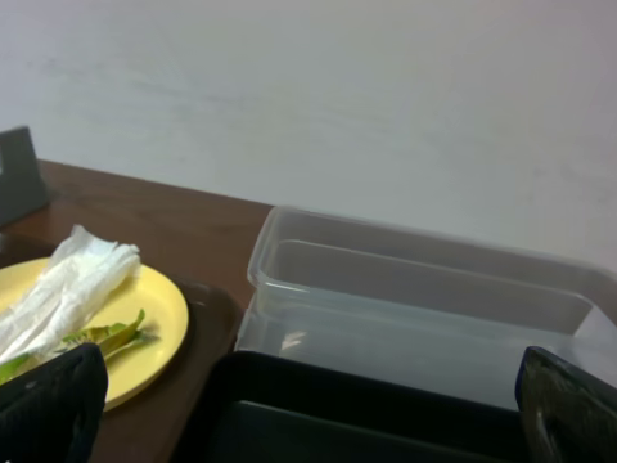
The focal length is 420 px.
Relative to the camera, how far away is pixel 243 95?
0.569 meters

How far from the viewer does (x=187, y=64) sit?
0.558 metres

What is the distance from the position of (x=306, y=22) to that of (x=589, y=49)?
35.0 cm

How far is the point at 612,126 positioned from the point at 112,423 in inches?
25.54

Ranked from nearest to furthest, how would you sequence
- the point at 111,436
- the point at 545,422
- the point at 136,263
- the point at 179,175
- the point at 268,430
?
the point at 545,422 < the point at 111,436 < the point at 268,430 < the point at 136,263 < the point at 179,175

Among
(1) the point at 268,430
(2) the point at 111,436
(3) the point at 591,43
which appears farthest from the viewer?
(3) the point at 591,43

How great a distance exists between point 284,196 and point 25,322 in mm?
382

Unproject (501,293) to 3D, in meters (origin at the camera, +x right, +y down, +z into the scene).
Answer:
(0.188, 0.060, 0.405)

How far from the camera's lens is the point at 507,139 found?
56.2 centimetres

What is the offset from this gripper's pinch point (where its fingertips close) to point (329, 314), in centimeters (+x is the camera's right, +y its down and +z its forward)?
(1.5, 2.1, 18.5)

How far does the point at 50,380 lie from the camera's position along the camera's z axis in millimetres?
76

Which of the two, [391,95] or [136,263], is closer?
[136,263]

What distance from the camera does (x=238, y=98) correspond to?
0.571 m

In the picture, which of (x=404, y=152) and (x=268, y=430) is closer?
(x=268, y=430)

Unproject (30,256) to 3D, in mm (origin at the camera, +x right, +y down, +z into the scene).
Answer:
(-280, 25, 414)

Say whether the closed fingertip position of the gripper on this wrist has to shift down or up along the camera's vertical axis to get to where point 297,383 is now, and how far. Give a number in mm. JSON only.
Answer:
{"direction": "down", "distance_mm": 75}

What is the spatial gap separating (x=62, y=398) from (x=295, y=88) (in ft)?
1.738

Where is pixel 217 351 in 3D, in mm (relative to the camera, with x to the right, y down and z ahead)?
(-76, 101, 350)

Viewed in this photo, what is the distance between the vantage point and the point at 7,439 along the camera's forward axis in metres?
0.066

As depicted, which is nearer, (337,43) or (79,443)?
(79,443)

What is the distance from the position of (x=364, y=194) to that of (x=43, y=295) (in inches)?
16.56

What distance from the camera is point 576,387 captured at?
75 millimetres

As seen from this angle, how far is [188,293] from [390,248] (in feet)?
0.653

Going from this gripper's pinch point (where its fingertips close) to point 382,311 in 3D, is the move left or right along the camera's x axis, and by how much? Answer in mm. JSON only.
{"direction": "right", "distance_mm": 49}

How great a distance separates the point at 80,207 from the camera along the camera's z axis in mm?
528

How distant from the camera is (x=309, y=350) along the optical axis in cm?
31.1

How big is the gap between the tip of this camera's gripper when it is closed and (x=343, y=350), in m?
0.219
